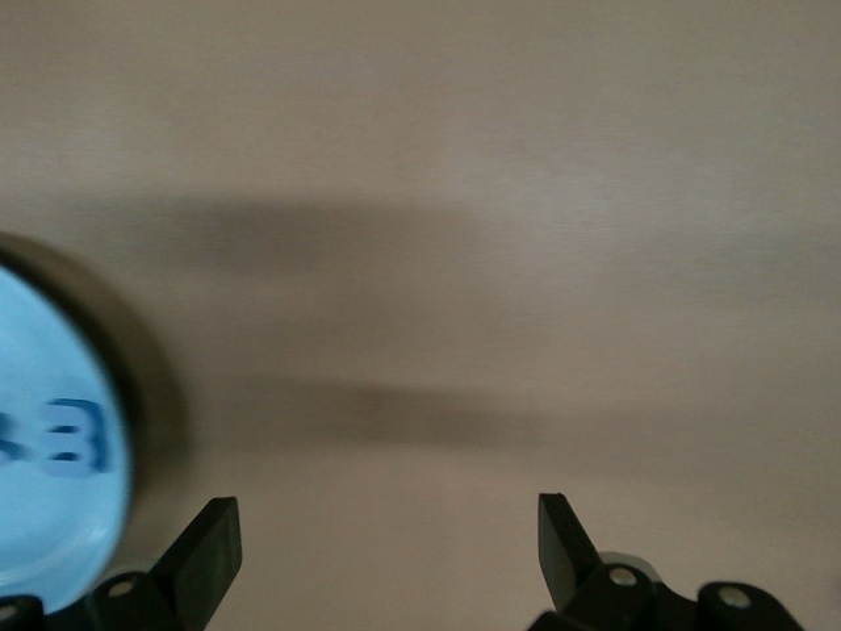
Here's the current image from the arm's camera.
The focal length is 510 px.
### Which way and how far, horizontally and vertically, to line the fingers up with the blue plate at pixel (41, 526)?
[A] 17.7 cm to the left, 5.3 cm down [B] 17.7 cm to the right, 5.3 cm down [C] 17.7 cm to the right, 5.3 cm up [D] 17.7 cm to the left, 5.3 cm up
[A]

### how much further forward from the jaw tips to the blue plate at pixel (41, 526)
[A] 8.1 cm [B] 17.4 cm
[A]

